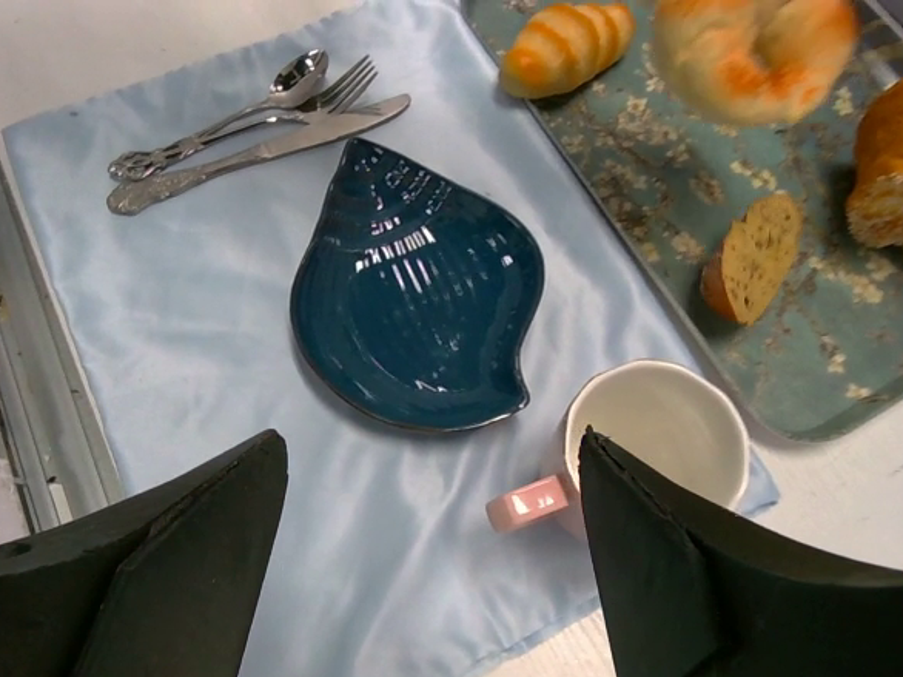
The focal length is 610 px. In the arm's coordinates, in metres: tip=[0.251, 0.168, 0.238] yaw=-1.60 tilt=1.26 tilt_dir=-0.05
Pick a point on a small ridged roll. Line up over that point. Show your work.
Small ridged roll: pixel (569, 45)
Spot straight below the gripper: (422, 542)
Gap right in the image ≈ 0.092 m
Gap up in the image ≈ 0.334 m
Image right, in the arm's axes = (cos(yaw), sin(yaw)) = (cos(-1.60), sin(-1.60)) = (-0.029, -1.000)
Image up, in the arm's axes = (-sin(yaw), cos(yaw)) = (1.000, -0.029)
Move = gap right * image right + gap up * image up = 0.092 * (-0.029, -1.000) + 0.334 * (1.000, -0.029) = (0.331, -0.102) m
Target = tip + move = (0.251, 0.168) + (0.331, -0.102) = (0.582, 0.066) m
Distance to move = sqrt(0.331^2 + (-0.102)^2) = 0.346 m
Already lined up (within 0.02 m)? 0.346 >= 0.02, so no
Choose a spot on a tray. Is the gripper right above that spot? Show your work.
Tray: pixel (852, 335)
Spot straight below the gripper: (422, 542)
Gap right in the image ≈ 0.286 m
Gap up in the image ≈ 0.138 m
Image right, in the arm's axes = (cos(yaw), sin(yaw)) = (cos(-1.60), sin(-1.60)) = (-0.029, -1.000)
Image up, in the arm's axes = (-sin(yaw), cos(yaw)) = (1.000, -0.029)
Move = gap right * image right + gap up * image up = 0.286 * (-0.029, -1.000) + 0.138 * (1.000, -0.029) = (0.130, -0.290) m
Target = tip + move = (0.251, 0.168) + (0.130, -0.290) = (0.381, -0.122) m
Distance to move = sqrt(0.130^2 + (-0.290)^2) = 0.318 m
Lined up (within 0.02 m)? 0.318 >= 0.02, so no
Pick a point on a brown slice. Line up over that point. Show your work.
Brown slice: pixel (743, 276)
Spot straight below the gripper: (422, 542)
Gap right in the image ≈ 0.193 m
Gap up in the image ≈ 0.157 m
Image right, in the arm's axes = (cos(yaw), sin(yaw)) = (cos(-1.60), sin(-1.60)) = (-0.029, -1.000)
Image up, in the arm's axes = (-sin(yaw), cos(yaw)) = (1.000, -0.029)
Move = gap right * image right + gap up * image up = 0.193 * (-0.029, -1.000) + 0.157 * (1.000, -0.029) = (0.151, -0.198) m
Target = tip + move = (0.251, 0.168) + (0.151, -0.198) = (0.402, -0.030) m
Distance to move = sqrt(0.151^2 + (-0.198)^2) = 0.249 m
Already lined up (within 0.02 m)? 0.249 >= 0.02, so no
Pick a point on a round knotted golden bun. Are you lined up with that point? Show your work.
Round knotted golden bun: pixel (751, 62)
Spot straight below the gripper: (422, 542)
Gap right in the image ≈ 0.162 m
Gap up in the image ≈ 0.229 m
Image right, in the arm's axes = (cos(yaw), sin(yaw)) = (cos(-1.60), sin(-1.60)) = (-0.029, -1.000)
Image up, in the arm's axes = (-sin(yaw), cos(yaw)) = (1.000, -0.029)
Move = gap right * image right + gap up * image up = 0.162 * (-0.029, -1.000) + 0.229 * (1.000, -0.029) = (0.224, -0.169) m
Target = tip + move = (0.251, 0.168) + (0.224, -0.169) = (0.475, -0.001) m
Distance to move = sqrt(0.224^2 + (-0.169)^2) = 0.281 m
Lined up (within 0.02 m)? 0.281 >= 0.02, so no
